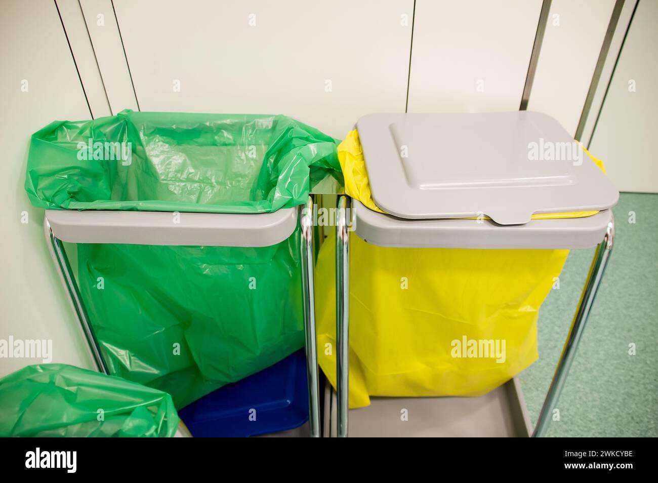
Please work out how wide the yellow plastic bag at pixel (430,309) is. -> 425 millimetres.
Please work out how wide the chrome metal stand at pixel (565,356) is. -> 438 millimetres.
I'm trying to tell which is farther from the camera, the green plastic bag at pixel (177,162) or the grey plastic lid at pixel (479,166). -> The green plastic bag.
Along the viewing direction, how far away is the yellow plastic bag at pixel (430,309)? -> 1143 millimetres.
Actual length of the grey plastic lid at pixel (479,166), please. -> 429 millimetres.
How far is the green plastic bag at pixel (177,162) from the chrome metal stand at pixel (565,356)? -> 840 millimetres.
